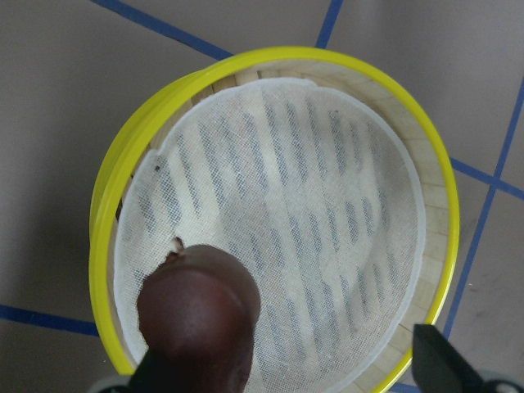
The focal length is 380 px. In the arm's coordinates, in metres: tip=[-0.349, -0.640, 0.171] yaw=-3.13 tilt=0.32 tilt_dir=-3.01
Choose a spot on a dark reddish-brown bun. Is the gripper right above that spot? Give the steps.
Dark reddish-brown bun: at (198, 306)
Where the gripper would land: (216, 253)
Error right in the picture: about -0.044 m
Error up in the picture: about 0.029 m (measured parallel to the ground, though from here the point appears below the landing spot)
Picture right, in the arm's axes = (cos(yaw), sin(yaw)) = (cos(-3.13), sin(-3.13)) = (-1.000, -0.012)
Picture up, in the arm's axes = (-sin(yaw), cos(yaw)) = (0.012, -1.000)
Move = error right * picture right + error up * picture up = -0.044 * (-1.000, -0.012) + 0.029 * (0.012, -1.000) = (0.044, -0.028) m
New position = tip + move = (-0.349, -0.640) + (0.044, -0.028) = (-0.305, -0.668) m
Distance to move = sqrt(0.044^2 + (-0.028)^2) = 0.052 m
Lined up (within 0.02 m)? 0.052 >= 0.02, so no
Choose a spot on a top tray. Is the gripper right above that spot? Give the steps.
Top tray: at (446, 191)
Where the gripper would land: (216, 253)
Error right in the picture: about 0.128 m
Error up in the picture: about 0.056 m
Picture right, in the arm's axes = (cos(yaw), sin(yaw)) = (cos(-3.13), sin(-3.13)) = (-1.000, -0.012)
Picture up, in the arm's axes = (-sin(yaw), cos(yaw)) = (0.012, -1.000)
Move = error right * picture right + error up * picture up = 0.128 * (-1.000, -0.012) + 0.056 * (0.012, -1.000) = (-0.127, -0.058) m
New position = tip + move = (-0.349, -0.640) + (-0.127, -0.058) = (-0.476, -0.698) m
Distance to move = sqrt((-0.127)^2 + (-0.058)^2) = 0.140 m
Lined up (within 0.02 m)? 0.140 >= 0.02, so no
